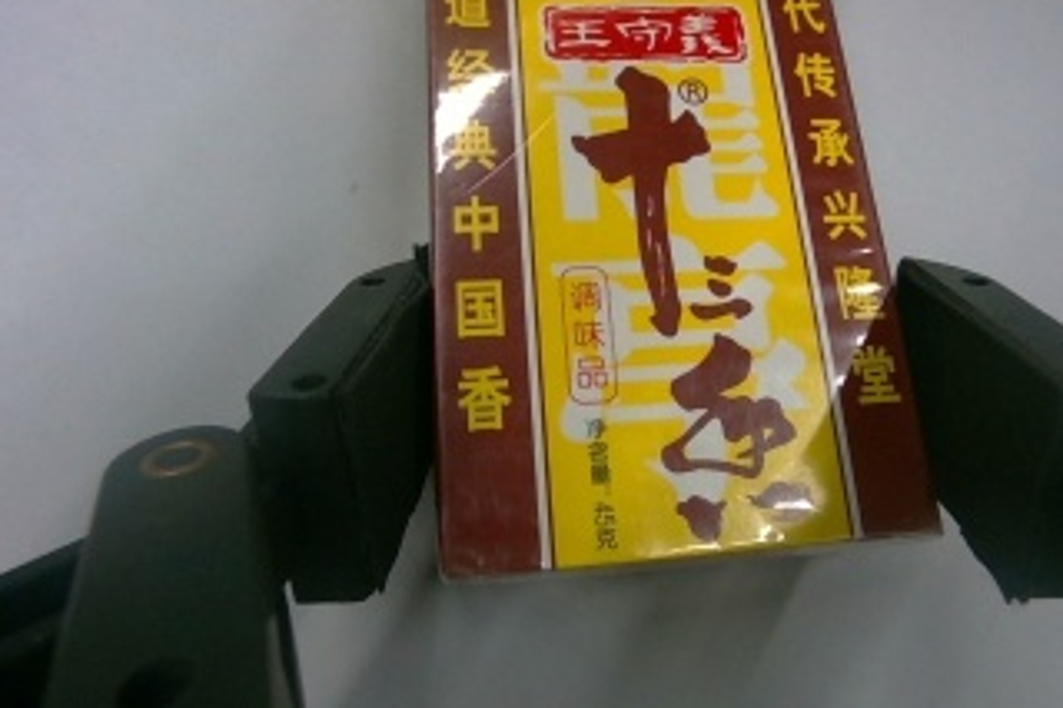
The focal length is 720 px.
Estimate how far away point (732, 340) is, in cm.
8.1
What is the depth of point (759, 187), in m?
0.09
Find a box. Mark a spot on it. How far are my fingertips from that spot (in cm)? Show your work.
Where the fingertips would meet: at (649, 318), depth ~ 10.8 cm
Box: at (679, 407), depth ~ 7.8 cm
Forward = object depth - fingertip depth = 7.8 - 10.8 = -3.0 cm
Right of the fingertips ~ 0.2 cm
Down from the fingertips ~ 1.1 cm
Distance = sqrt(forward**2 + right**2 + down**2) = sqrt((-3.0)**2 + 0.2**2 + 1.1**2) = 3.2 cm
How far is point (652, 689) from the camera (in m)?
0.10
